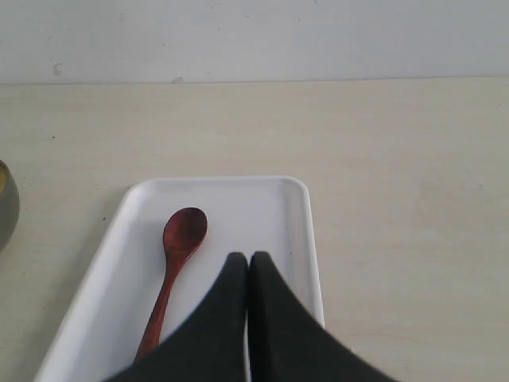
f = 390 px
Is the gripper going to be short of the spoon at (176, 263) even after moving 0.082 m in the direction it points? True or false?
true

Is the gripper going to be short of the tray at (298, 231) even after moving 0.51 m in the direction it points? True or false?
false

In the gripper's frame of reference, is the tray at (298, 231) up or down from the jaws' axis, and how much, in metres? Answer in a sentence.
The TCP, moving up or down in the gripper's own frame to center on the tray at (298, 231), needs to go 0.109 m down.

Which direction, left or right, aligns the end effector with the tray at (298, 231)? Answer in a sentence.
Aligning the TCP with the tray at (298, 231) requires a shift to the right.

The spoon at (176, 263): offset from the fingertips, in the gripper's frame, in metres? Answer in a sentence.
Using the gripper's own axes, the move from the fingertips to the spoon at (176, 263) is 0.063 m left, 0.119 m down and 0.190 m forward.

